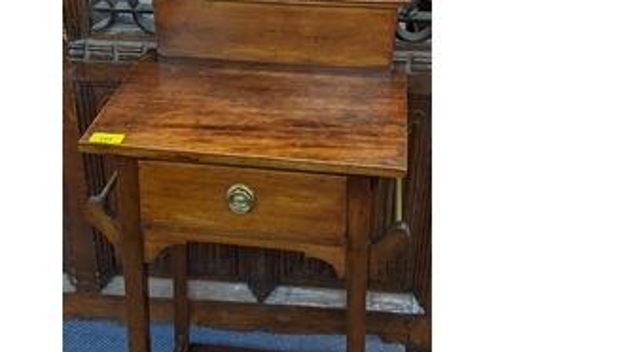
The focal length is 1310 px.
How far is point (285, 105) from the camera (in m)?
1.788
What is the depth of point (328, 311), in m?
2.284
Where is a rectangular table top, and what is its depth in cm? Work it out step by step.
Location: (258, 116)
Edges: (103, 112), (402, 120)
Span in pixels = √((402 − 103)² + (120 − 112)²) = 299 px
True span ≈ 40.3 cm
Depth = focal length × true span ÷ span in pixels = 1310 × 40.3 ÷ 299 = 176.6 cm
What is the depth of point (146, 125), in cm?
173.3
